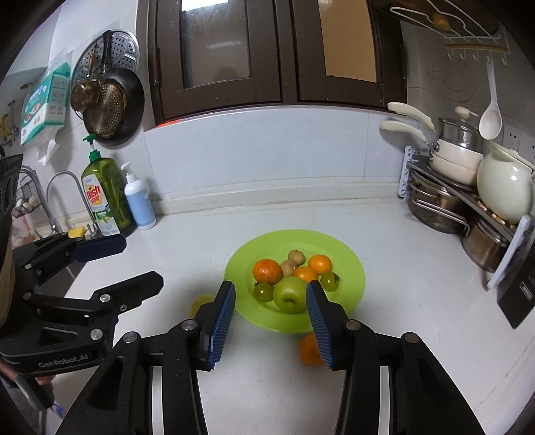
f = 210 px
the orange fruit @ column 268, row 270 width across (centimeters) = 4.3
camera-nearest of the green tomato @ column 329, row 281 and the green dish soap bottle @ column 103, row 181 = green tomato
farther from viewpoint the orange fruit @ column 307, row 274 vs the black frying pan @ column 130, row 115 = black frying pan
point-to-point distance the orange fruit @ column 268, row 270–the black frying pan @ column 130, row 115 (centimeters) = 49.0
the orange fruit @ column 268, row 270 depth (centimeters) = 29.5
